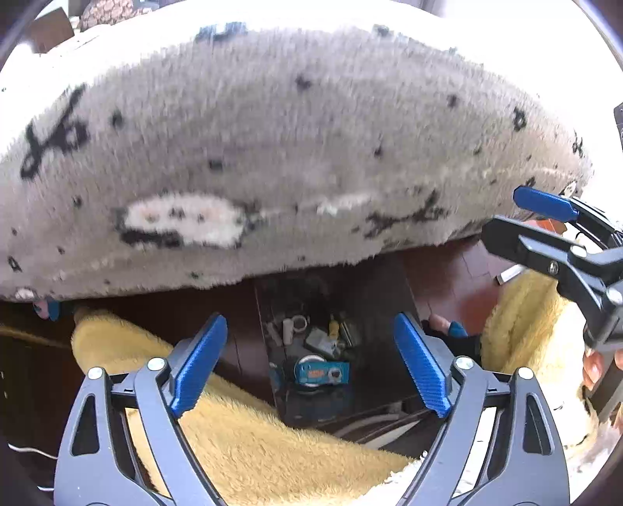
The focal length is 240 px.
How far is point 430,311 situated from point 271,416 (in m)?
0.46

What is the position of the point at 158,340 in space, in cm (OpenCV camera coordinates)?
(-25.4, 14.9, 31.6)

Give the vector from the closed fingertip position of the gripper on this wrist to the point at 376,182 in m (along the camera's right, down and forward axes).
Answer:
(0.045, -0.082, 0.029)

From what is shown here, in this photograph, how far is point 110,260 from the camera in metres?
0.15

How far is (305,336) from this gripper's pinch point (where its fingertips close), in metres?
0.34

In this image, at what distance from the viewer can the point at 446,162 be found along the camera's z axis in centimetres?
15.4

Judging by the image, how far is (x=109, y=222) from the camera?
11.8 cm

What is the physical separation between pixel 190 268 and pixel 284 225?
91 millimetres

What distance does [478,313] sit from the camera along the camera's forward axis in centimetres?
53.3

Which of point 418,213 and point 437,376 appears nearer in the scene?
point 437,376

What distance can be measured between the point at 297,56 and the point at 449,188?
163mm

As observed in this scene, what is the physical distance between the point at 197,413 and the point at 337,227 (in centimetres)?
23.2

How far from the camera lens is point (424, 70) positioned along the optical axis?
10.3 cm

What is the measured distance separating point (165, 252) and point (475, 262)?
0.75 metres

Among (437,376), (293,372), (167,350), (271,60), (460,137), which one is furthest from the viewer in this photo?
(293,372)

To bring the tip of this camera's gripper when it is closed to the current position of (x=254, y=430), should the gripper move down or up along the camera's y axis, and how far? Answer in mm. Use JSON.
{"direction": "down", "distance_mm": 145}

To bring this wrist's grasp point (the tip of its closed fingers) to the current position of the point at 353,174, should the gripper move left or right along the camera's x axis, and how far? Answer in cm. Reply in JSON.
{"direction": "right", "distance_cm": 2.7}

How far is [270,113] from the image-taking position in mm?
104

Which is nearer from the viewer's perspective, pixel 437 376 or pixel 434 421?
pixel 437 376

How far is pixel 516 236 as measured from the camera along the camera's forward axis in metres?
0.07

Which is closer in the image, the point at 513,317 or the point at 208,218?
the point at 208,218

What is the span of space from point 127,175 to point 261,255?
126 millimetres

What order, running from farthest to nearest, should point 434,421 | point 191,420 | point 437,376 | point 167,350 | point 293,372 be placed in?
point 293,372
point 167,350
point 434,421
point 191,420
point 437,376

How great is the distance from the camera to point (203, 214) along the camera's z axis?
14.2 cm

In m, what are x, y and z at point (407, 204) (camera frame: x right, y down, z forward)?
(0.081, -0.040, 0.191)

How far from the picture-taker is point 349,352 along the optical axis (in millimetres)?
427

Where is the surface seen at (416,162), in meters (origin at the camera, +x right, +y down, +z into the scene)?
(0.073, -0.062, 0.150)
